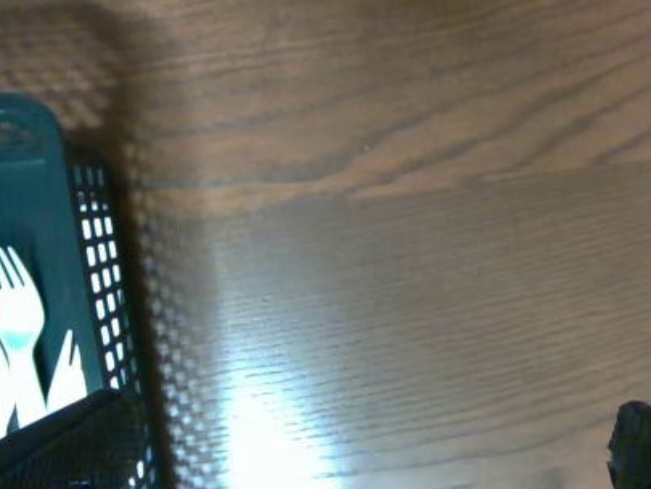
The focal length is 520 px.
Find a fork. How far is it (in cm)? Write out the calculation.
Pixel: (15, 303)
Edges: (0, 339), (42, 328)
Size in the image = √((42 − 0)² + (339 − 328)²) = 43 px
Actual size ≈ 2.2 cm
Distance = focal length × actual size / size in the image = 520 × 2.2 / 43 = 26.6 cm
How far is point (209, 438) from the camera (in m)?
0.301
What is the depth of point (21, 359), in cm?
27.6
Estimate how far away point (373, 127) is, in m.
0.291
